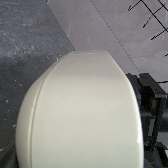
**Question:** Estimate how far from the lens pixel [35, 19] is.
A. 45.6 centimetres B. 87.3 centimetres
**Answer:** A. 45.6 centimetres

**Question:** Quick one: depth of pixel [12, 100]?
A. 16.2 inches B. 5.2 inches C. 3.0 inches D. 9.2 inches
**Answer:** D. 9.2 inches

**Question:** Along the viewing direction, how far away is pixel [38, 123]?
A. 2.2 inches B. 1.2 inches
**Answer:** A. 2.2 inches

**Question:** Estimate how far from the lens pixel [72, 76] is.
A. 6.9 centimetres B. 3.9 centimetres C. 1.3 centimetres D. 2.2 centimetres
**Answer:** A. 6.9 centimetres

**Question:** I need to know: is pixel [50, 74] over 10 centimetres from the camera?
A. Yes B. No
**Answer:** B. No

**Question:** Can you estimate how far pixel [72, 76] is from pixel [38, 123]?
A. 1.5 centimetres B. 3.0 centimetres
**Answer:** B. 3.0 centimetres

